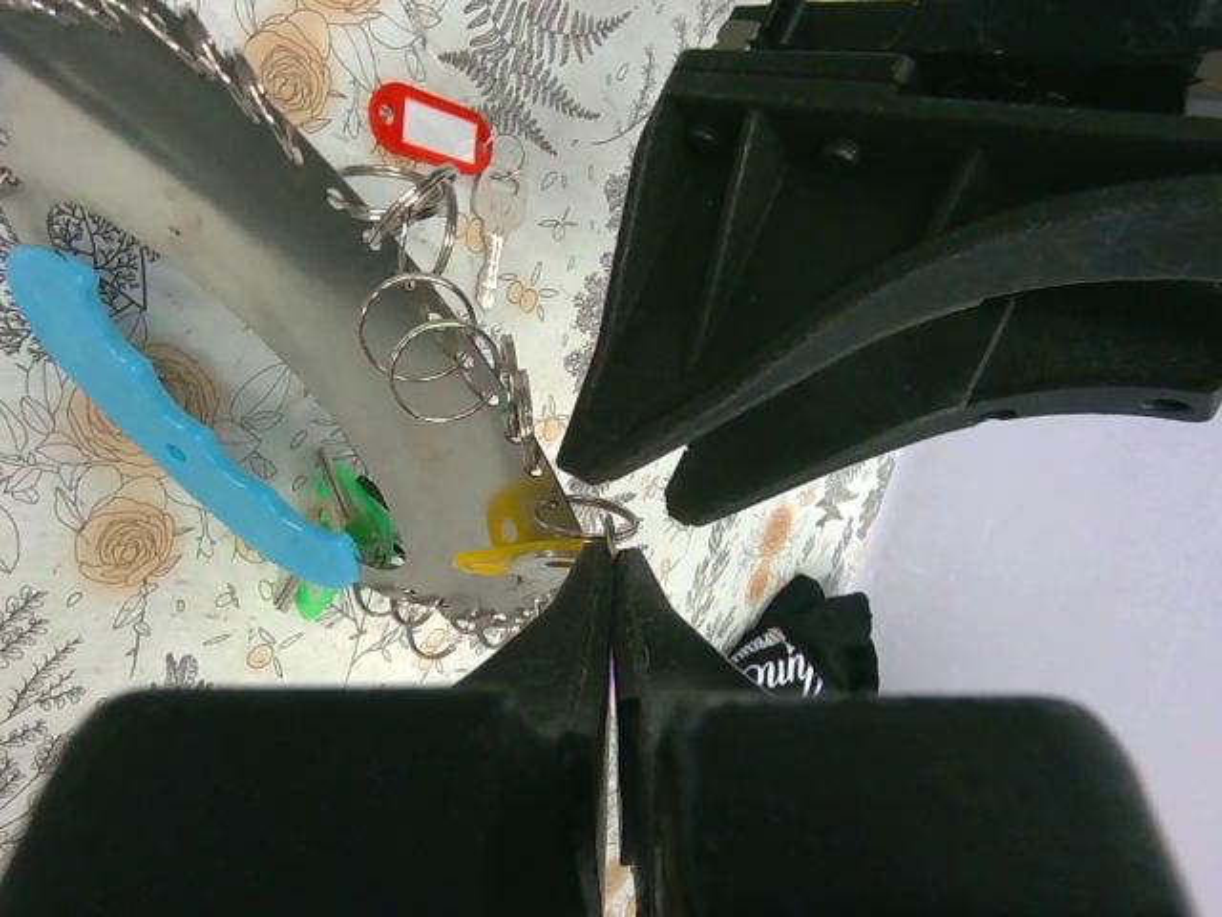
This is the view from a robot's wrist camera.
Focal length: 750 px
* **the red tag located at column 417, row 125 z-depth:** 24.7 centimetres.
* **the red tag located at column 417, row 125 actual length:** 4.5 centimetres.
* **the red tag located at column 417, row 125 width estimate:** 2.2 centimetres.
